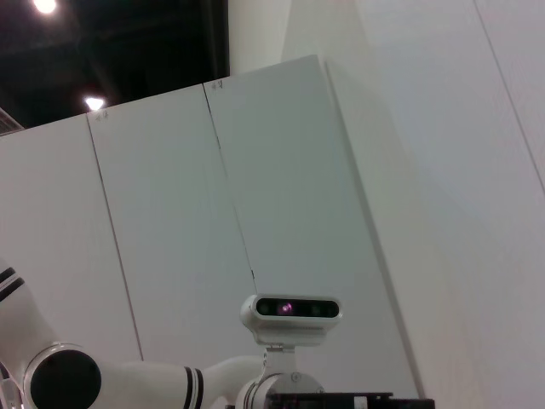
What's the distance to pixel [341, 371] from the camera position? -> Approximately 1.43 m.
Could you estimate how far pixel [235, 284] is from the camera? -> Approximately 1.49 m.
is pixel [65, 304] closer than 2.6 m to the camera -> Yes.
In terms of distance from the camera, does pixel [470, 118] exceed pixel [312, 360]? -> No.
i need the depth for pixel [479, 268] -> Approximately 0.89 m.
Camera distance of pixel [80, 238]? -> Approximately 1.52 m.
